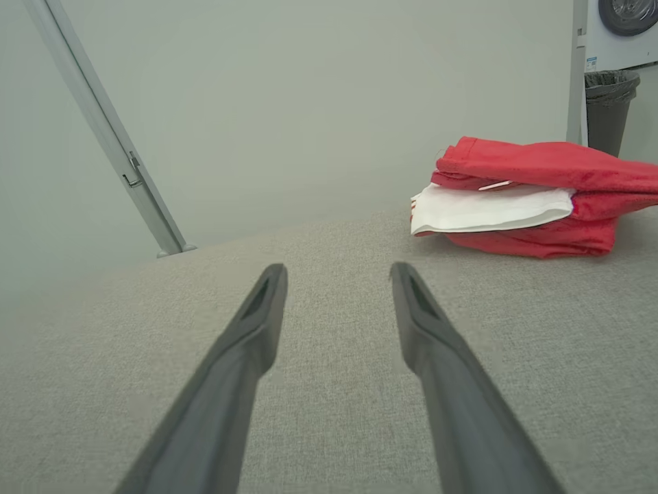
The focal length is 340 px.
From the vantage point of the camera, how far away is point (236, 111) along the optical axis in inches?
27.52

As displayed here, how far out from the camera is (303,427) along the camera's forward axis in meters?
0.214

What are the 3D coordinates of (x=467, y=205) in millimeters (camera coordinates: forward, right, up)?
(311, 127, 38)

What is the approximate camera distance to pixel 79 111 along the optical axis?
0.685 metres

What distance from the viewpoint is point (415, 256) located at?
13.06 inches

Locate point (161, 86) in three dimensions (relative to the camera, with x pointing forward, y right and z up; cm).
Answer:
(67.4, -33.9, 32.5)

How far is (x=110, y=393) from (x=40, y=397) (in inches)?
3.33

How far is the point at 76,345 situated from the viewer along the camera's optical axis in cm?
34.9

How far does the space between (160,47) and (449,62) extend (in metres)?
0.561

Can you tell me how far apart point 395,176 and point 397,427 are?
24.95 inches

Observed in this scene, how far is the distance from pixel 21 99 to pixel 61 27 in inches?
7.06

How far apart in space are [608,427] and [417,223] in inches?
7.74

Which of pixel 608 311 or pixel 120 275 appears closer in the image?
pixel 608 311

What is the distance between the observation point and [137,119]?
2.317 feet

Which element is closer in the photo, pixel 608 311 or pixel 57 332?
pixel 608 311

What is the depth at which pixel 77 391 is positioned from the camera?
11.39 inches

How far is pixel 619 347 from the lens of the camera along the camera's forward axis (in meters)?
0.207

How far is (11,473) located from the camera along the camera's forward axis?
0.786 ft

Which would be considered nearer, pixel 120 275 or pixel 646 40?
pixel 120 275

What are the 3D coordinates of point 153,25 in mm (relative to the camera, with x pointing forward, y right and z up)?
(620, -331, 417)

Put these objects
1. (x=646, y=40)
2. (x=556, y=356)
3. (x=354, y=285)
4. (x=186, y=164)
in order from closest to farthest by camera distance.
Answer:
1. (x=556, y=356)
2. (x=354, y=285)
3. (x=186, y=164)
4. (x=646, y=40)

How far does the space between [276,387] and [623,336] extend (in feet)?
0.759

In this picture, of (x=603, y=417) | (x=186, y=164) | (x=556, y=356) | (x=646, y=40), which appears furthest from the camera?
(x=646, y=40)
